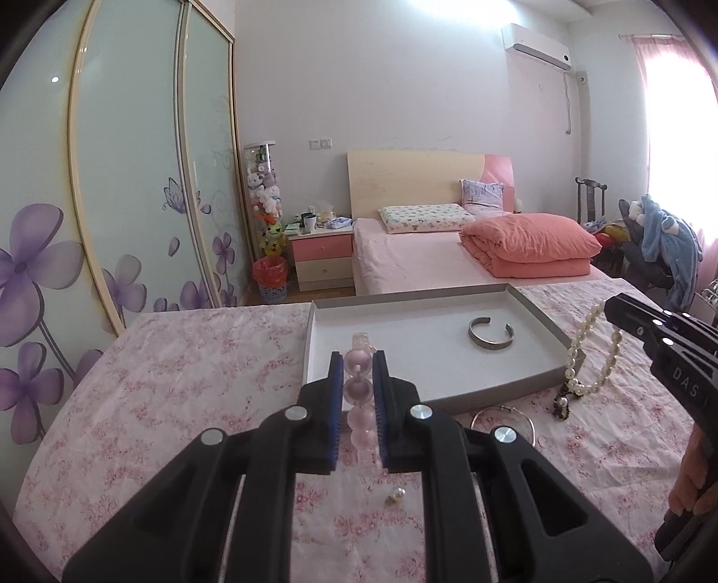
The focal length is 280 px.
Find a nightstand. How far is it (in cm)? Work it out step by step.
Pixel: (322, 254)
Edge pixels: (319, 228), (325, 288)
Span in the image = sqrt((325 - 319)^2 + (288 - 228)^2) = 60 px
Actual span: about 45.7 cm
Depth = focal length * actual span / span in the image = 280 * 45.7 / 60 = 213.3 cm
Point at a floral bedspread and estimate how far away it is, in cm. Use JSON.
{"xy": [178, 375], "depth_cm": 30.2}
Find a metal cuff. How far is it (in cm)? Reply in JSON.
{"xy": [482, 343], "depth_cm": 32.6}
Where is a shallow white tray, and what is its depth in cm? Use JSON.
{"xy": [420, 328], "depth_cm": 37.5}
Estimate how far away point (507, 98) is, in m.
1.78
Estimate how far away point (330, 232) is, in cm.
190.4
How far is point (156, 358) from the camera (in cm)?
33.2
